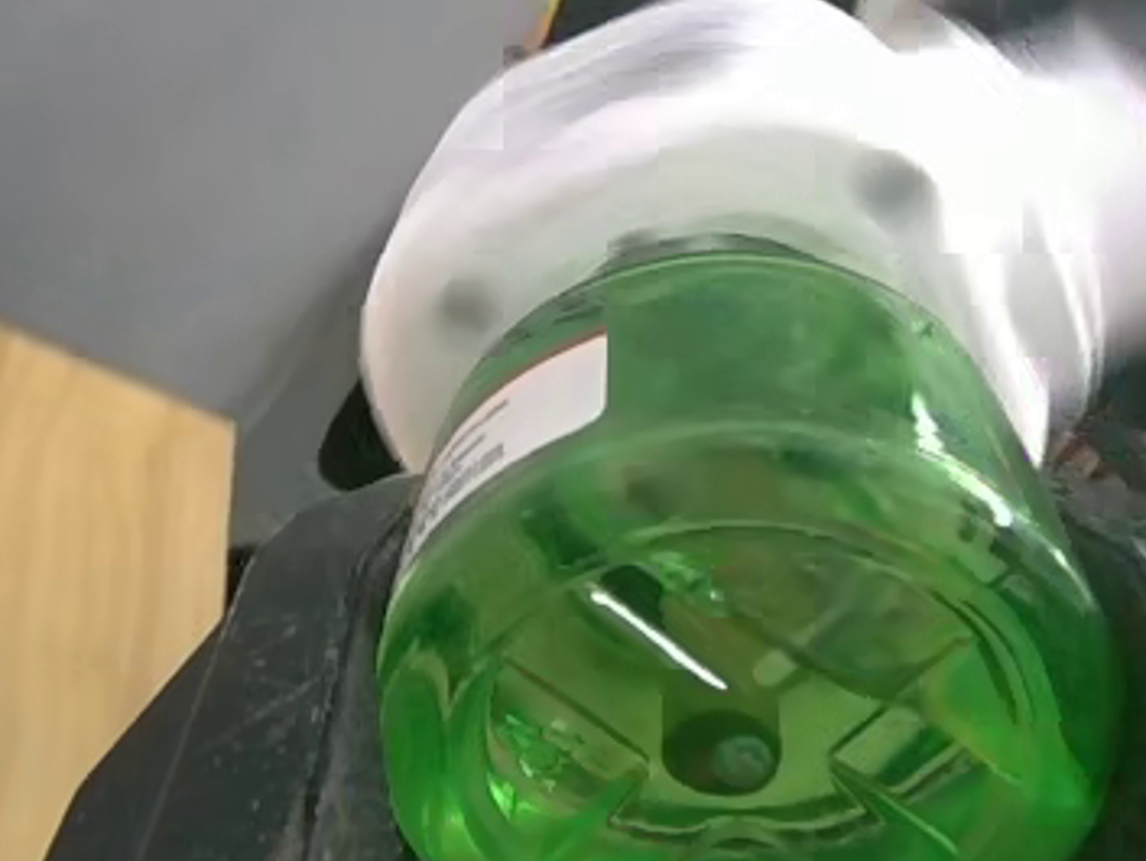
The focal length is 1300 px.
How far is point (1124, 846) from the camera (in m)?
0.07
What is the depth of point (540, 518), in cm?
7.0
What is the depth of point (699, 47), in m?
0.11
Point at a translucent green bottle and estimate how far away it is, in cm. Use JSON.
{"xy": [738, 573], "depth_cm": 7.1}
